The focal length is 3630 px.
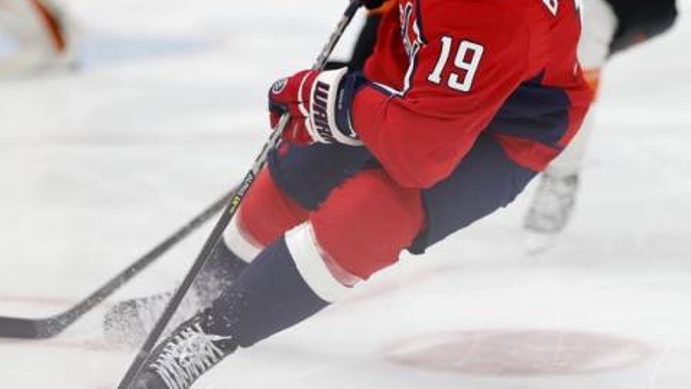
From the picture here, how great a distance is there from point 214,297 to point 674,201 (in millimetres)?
2476

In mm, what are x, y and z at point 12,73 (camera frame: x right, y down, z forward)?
(-1113, -406, 12149)

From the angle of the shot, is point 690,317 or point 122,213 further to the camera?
point 122,213

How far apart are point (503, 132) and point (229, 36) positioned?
9.04 meters

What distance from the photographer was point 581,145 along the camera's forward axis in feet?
23.1

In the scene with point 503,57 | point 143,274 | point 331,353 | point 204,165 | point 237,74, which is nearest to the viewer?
point 503,57

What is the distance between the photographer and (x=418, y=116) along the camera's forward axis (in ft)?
14.9

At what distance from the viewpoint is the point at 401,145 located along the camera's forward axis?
4.55 meters

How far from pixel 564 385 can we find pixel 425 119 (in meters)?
0.65

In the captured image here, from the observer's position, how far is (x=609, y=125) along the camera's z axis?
9852mm

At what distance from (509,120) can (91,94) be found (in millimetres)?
6353

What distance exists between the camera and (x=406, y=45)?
194 inches

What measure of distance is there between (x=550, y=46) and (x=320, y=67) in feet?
1.50

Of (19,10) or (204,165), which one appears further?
(19,10)

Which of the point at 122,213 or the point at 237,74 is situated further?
the point at 237,74

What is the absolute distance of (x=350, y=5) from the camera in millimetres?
5299

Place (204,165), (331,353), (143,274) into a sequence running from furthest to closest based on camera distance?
(204,165)
(143,274)
(331,353)

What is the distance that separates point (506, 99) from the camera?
4.90 metres

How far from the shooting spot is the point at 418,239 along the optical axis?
4887 mm

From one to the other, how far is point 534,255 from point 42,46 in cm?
575

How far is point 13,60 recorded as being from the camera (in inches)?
482

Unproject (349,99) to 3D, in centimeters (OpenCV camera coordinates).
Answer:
(0, -12, 461)

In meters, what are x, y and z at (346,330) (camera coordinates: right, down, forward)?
(0.00, 0.21, 5.71)
